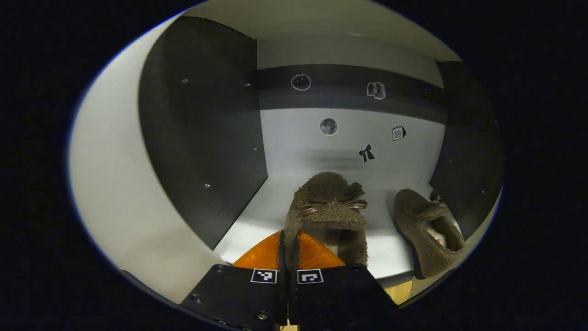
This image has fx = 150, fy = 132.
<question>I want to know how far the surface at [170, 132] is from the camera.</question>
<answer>4.4 inches</answer>
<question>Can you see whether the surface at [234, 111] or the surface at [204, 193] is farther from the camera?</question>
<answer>the surface at [234, 111]</answer>
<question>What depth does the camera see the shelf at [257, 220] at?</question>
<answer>10.4 inches</answer>
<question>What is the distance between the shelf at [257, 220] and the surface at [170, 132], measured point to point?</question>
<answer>9.0 inches</answer>
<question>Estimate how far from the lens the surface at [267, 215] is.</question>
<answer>10.9 inches</answer>
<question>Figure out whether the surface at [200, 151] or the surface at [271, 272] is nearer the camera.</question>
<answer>the surface at [271, 272]</answer>
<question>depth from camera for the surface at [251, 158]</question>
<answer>12.2 inches</answer>
